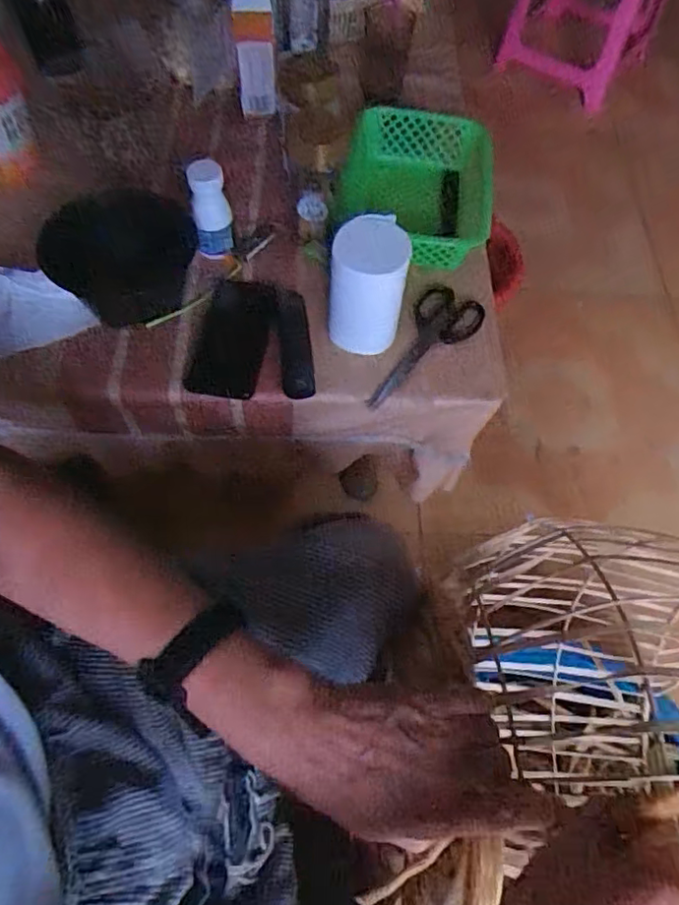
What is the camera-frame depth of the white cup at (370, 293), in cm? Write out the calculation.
Opposite edges: (374, 214), (363, 356)
Real size parallel to the image plane ≈ 15.5 cm
Apparent size = √((374 − 363)² + (356 − 214)²) = 142 px
Focal length ≈ 590 px
Depth = focal length × real size / apparent size = 590 × 15.5 / 142 = 64.4 cm
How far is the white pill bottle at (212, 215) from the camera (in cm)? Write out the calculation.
Opposite edges: (201, 159), (220, 258)
Real size parallel to the image plane ≈ 12.0 cm
Apparent size = √((220 − 201)² + (258 − 159)²) = 101 px
Depth = focal length × real size / apparent size = 590 × 12.0 / 101 = 70.1 cm
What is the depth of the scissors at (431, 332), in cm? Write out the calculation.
Opposite edges: (366, 403), (485, 313)
Real size parallel to the image plane ≈ 17.4 cm
Apparent size = √((485 − 366)² + (403 − 313)²) = 149 px
Depth = focal length × real size / apparent size = 590 × 17.4 / 149 = 68.9 cm
